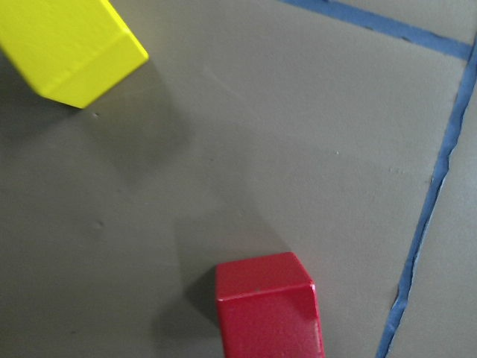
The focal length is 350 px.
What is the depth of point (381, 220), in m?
0.220
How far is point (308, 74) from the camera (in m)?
0.209
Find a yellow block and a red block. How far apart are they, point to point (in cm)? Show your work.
Yellow block: at (71, 48), depth ≈ 15.2 cm
Red block: at (265, 294), depth ≈ 16.3 cm
Offset across the image ≈ 14.1 cm
Depth offset = 16.3 - 15.2 = 1.1 cm
Total distance = √(offset across the image² + depth offset²) = √(14.1² + 1.1²) = 14.1 cm
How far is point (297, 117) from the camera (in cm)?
21.1
